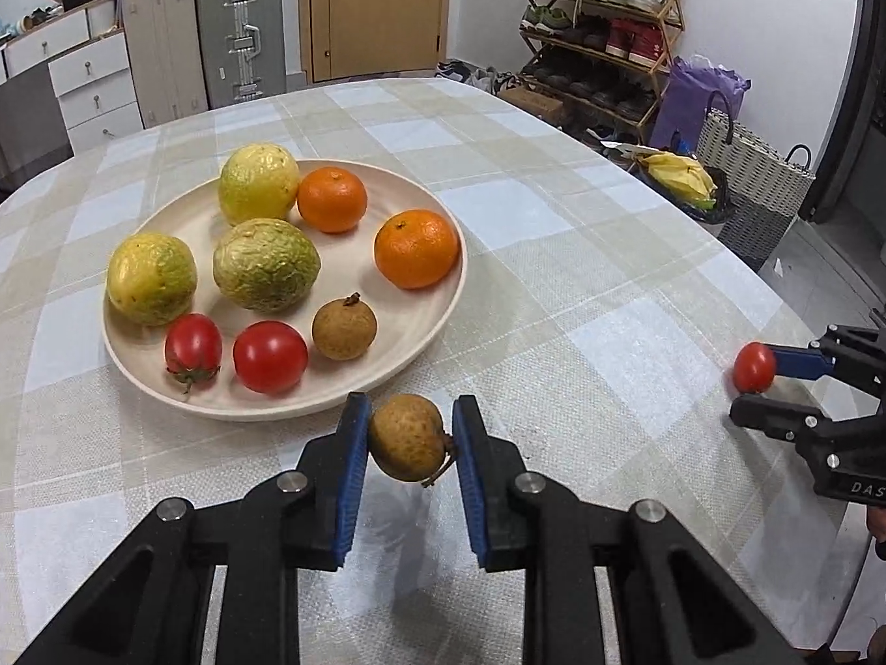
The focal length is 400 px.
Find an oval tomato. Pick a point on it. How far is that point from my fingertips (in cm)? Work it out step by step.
Where the fingertips would meet: at (411, 404), depth ≈ 13.1 cm
Oval tomato: at (271, 355), depth ≈ 17.3 cm
Forward = object depth - fingertip depth = 17.3 - 13.1 = 4.2 cm
Right of the fingertips ≈ -6.4 cm
Down from the fingertips ≈ -1.0 cm
Distance = √(forward² + right² + down²) = √(4.2² + (-6.4)² + (-1.0)²) = 7.7 cm
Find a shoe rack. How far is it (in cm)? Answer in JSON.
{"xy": [669, 20], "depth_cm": 116.3}
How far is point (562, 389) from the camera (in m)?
0.205
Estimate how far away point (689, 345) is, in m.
0.225
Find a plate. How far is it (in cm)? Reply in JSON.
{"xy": [412, 317], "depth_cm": 22.9}
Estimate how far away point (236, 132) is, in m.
0.445
